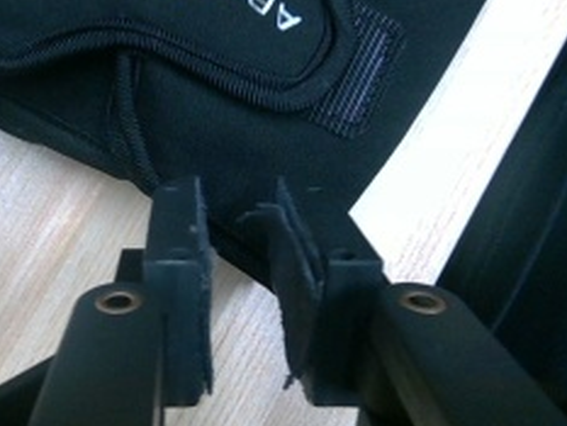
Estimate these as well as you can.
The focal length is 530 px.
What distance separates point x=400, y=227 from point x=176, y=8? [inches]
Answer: About 3 in apart.
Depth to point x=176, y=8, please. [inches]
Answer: I'd say 4 in.
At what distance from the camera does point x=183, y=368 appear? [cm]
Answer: It's roughly 8 cm from the lens.
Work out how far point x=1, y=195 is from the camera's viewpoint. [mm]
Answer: Maybe 111 mm.
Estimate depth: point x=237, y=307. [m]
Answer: Close to 0.13 m.
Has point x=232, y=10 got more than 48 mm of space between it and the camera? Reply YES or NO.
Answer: YES
